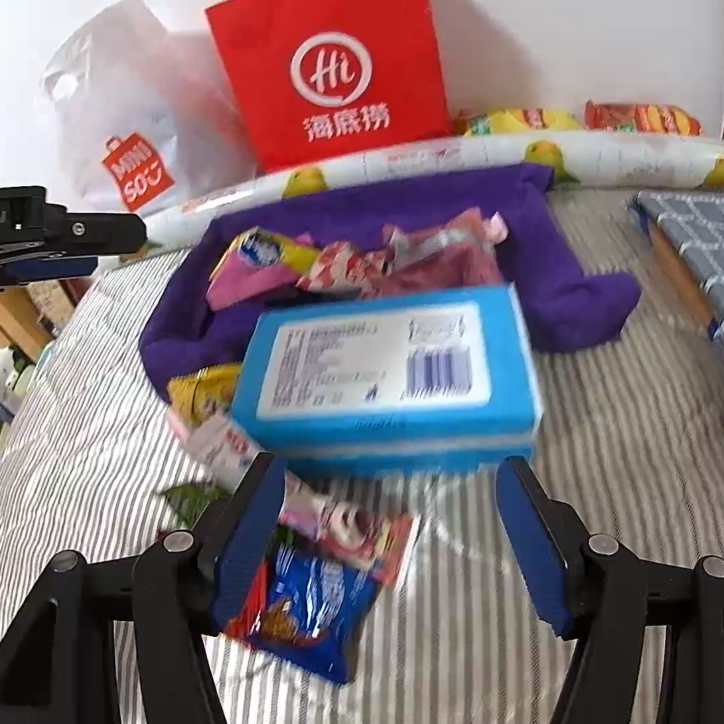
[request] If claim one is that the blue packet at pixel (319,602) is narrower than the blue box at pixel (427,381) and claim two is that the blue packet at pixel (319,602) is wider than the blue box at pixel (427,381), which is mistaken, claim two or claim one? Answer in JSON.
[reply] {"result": "claim two"}
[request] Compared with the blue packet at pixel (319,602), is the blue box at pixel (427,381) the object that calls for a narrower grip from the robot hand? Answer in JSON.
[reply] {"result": "no"}
